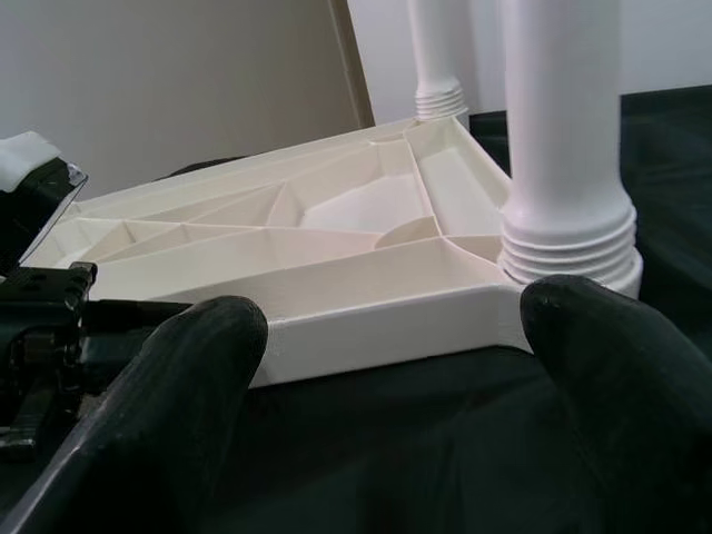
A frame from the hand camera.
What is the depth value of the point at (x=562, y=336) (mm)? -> 84 millimetres.
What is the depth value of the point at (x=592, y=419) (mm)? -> 76 millimetres.
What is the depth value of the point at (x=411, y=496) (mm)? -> 157 millimetres.
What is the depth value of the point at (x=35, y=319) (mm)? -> 145 millimetres.
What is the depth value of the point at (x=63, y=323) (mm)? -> 148 millimetres.
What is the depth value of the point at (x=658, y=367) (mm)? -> 64 millimetres.
